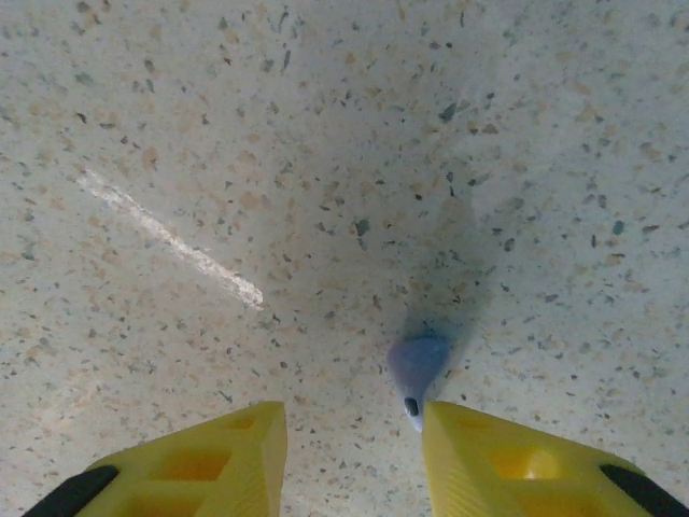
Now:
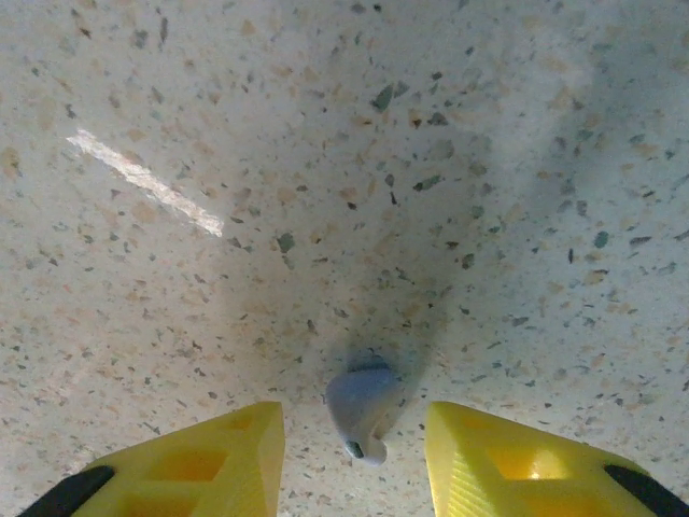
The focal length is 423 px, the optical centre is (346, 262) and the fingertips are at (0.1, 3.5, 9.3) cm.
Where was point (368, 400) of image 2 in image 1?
[418, 370]
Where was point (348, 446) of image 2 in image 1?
[397, 416]
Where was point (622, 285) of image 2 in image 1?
[636, 267]
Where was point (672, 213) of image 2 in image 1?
[675, 206]
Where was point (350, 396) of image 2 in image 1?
[407, 362]
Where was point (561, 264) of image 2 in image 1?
[585, 248]
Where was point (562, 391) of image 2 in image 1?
[586, 363]
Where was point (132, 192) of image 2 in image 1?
[243, 183]
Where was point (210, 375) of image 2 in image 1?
[284, 345]
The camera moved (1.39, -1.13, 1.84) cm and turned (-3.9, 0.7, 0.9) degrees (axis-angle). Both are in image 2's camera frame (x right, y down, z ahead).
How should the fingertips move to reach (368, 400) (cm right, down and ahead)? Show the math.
Same point in image 1: (418, 370)
Lens distortion: small
Without the rotation = (418, 370) rotated by (3.9, -0.7, -0.9) degrees = (413, 339)
Shift in y = 339 - 400 = -61 px
Pixels from centre = 339 - 262 = 77 px
Depth = (focal length * move down - pixels from centre * move ahead) / shift = (423 * (-1.13) - 77 * 1.84) / (-61) = (-477.99 - 141.68) / (-61) = -619.67 / (-61) = 10.2 cm
Right of the camera = (x - centre x) * depth / focal length = (368 - 346) * 10.2 / 423 = 0.5 cm
Down from the camera = (y - centre y) * depth / focal length = (400 - 262) * 10.2 / 423 = 3.3 cm
Offset = (right, down, depth) - fingertips = (0.5, 3.3, 10.2) - (0.1, 3.5, 9.3) = (0.4, -0.2, 0.9) cm
Is that point where the fingertips would close? maybe
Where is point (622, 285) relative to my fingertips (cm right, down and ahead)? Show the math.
Same point in image 1: (636, 267)
Lens distortion: small
Without the rotation = (636, 267) rotated by (3.9, -0.7, -0.9) degrees = (629, 234)
Shift in y = 234 - 285 = -51 px
Pixels from centre = 234 - 262 = -28 px
Depth = (focal length * move down - pixels from centre * move ahead) / shift = (423 * (-1.13) - (-28) * 1.84) / (-51) = (-477.99 - (-51.52)) / (-51) = -426.47 / (-51) = 8.4 cm
Right of the camera = (x - centre x) * depth / focal length = (622 - 346) * 8.4 / 423 = 5.5 cm
Down from the camera = (y - centre y) * depth / focal length = (285 - 262) * 8.4 / 423 = 0.5 cm
Offset = (right, down, depth) - fingertips = (5.5, 0.5, 8.4) - (0.1, 3.5, 9.3) = (5.4, -3.0, -0.9) cm
Is that point where the fingertips would close? no
